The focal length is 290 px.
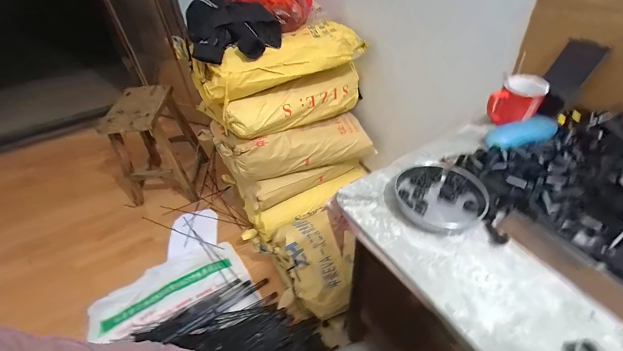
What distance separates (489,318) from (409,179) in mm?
238

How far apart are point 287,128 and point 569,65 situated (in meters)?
0.865

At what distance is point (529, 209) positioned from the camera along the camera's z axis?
0.448 metres

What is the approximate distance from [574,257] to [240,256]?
1.241 meters

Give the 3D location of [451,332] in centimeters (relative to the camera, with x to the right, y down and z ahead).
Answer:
(17.1, 19.1, 35.2)

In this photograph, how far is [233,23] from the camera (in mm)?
1004

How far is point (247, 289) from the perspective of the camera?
123.5cm

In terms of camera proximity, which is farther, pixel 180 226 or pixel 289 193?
pixel 180 226

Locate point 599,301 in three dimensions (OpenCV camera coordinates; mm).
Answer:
(358, 157, 359)

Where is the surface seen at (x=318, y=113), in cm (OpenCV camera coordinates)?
(2.9, -26.4, 123.6)

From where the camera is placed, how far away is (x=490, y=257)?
16.23 inches

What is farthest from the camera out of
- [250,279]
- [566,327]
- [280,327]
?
[250,279]

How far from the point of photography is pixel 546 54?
0.796m

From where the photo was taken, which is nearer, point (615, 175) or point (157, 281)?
point (615, 175)

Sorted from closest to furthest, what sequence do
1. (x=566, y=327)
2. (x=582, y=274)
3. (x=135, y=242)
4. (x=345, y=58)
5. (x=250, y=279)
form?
(x=566, y=327)
(x=582, y=274)
(x=345, y=58)
(x=250, y=279)
(x=135, y=242)

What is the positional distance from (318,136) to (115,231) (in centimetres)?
128.4

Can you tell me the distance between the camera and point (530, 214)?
0.444 metres

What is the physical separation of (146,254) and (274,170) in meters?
0.855

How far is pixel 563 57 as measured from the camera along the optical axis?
63.4 cm

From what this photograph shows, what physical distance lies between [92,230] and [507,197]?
2.014 meters

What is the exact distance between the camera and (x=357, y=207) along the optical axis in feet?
1.623

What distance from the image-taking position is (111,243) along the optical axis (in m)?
1.549

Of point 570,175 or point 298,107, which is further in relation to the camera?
point 298,107
